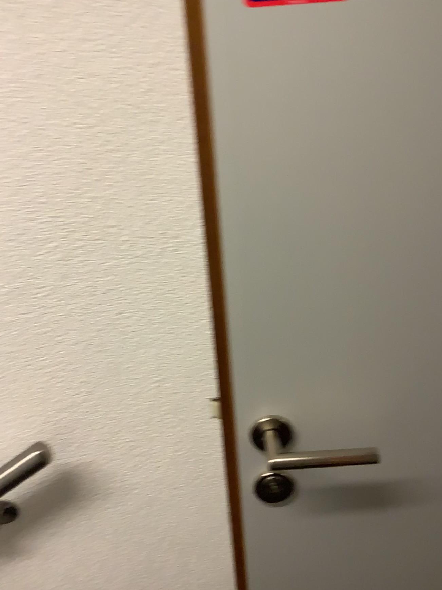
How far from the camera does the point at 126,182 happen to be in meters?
0.79

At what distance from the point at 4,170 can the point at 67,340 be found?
0.29m

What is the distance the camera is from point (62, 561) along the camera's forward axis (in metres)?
1.10

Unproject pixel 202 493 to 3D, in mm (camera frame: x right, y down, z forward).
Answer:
(-37, 394, 1085)

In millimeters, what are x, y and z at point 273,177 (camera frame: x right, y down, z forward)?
(52, -116, 532)

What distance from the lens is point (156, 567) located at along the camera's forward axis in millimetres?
1145

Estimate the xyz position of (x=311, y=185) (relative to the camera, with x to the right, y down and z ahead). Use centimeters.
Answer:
(9, -11, 54)

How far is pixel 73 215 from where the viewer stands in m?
0.80

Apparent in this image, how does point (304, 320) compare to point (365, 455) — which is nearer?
point (304, 320)

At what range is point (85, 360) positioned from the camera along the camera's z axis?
92cm

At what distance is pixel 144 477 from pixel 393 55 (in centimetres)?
85

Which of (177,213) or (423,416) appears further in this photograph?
(177,213)

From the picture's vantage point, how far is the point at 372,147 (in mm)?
520

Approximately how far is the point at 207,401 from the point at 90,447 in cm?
23

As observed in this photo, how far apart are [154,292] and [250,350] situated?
294mm

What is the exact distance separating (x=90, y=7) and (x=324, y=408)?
59 centimetres

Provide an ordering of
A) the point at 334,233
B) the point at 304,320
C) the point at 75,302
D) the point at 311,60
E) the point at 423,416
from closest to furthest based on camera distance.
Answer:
the point at 311,60 < the point at 334,233 < the point at 304,320 < the point at 423,416 < the point at 75,302

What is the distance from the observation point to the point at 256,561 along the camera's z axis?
30.4 inches

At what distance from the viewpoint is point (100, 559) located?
3.65ft

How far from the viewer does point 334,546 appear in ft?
2.51

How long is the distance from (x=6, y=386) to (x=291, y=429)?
518mm

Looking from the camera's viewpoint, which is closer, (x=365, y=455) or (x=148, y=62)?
(x=365, y=455)

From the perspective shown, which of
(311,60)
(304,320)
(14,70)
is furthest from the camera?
(14,70)
